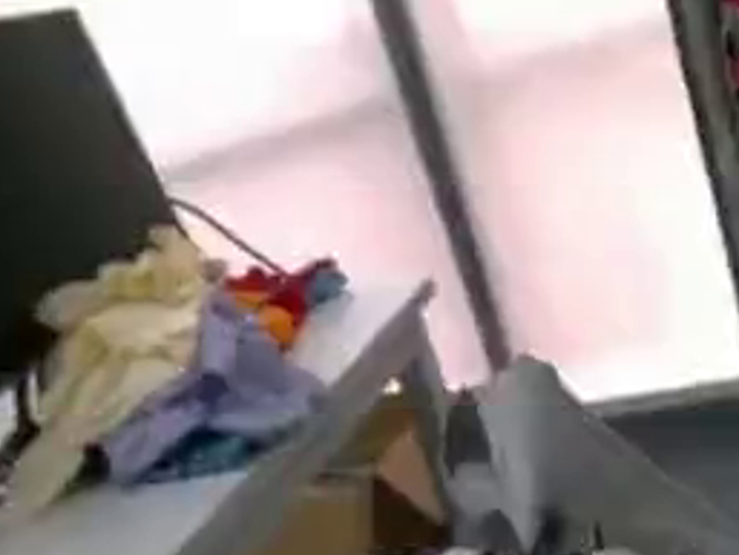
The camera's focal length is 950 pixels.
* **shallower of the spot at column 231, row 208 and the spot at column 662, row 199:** the spot at column 662, row 199
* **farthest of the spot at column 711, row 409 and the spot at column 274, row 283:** the spot at column 711, row 409
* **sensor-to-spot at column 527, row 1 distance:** 192 cm
